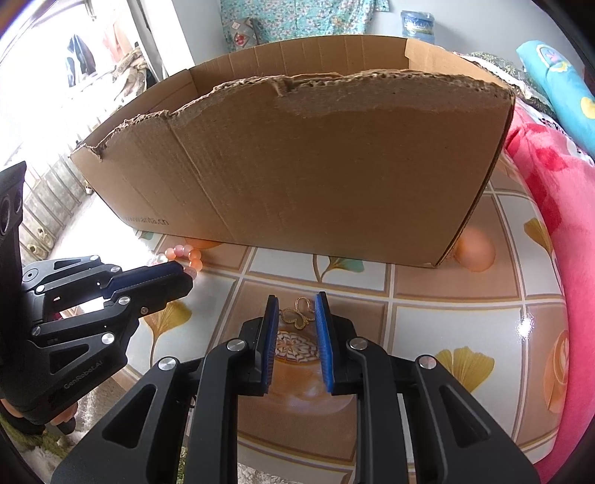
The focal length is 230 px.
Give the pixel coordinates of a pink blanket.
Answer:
(558, 185)

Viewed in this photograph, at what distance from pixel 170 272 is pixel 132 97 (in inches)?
78.08

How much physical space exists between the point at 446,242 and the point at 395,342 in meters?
0.060

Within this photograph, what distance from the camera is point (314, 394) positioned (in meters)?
0.101

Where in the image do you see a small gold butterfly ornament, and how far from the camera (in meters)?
(298, 316), 0.128 meters

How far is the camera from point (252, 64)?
22.4 cm

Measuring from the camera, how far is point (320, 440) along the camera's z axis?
85 mm

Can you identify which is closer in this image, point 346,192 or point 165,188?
point 346,192

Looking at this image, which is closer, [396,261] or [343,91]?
[343,91]

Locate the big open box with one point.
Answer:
(316,167)

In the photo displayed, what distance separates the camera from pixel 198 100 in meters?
0.069

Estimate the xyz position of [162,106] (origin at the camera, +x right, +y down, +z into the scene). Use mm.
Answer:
(-171, -178, 216)

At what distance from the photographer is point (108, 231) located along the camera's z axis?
220mm

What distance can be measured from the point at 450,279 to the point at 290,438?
131 mm

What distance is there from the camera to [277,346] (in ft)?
0.394

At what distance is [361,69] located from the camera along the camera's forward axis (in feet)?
0.656

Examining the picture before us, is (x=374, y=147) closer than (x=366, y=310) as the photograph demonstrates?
Yes

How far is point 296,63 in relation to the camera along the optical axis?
213 mm

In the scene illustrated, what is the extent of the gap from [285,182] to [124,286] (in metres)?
0.113

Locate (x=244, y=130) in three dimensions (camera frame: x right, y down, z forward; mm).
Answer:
(-20, -44, 79)
